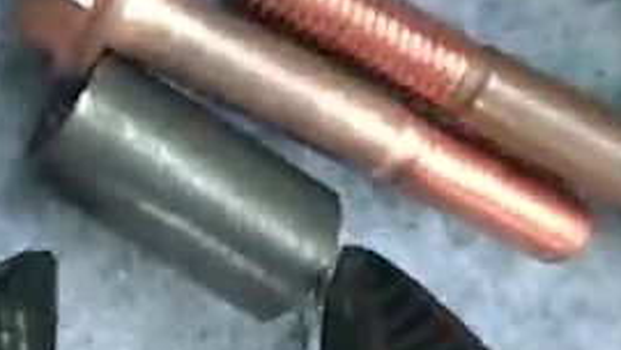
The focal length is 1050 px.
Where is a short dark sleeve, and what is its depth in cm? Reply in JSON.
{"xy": [192, 189], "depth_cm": 12.4}
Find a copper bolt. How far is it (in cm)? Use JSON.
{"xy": [320, 120], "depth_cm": 12.9}
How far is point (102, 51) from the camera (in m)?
0.124
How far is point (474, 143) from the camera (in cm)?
13.3
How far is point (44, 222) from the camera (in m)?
0.143
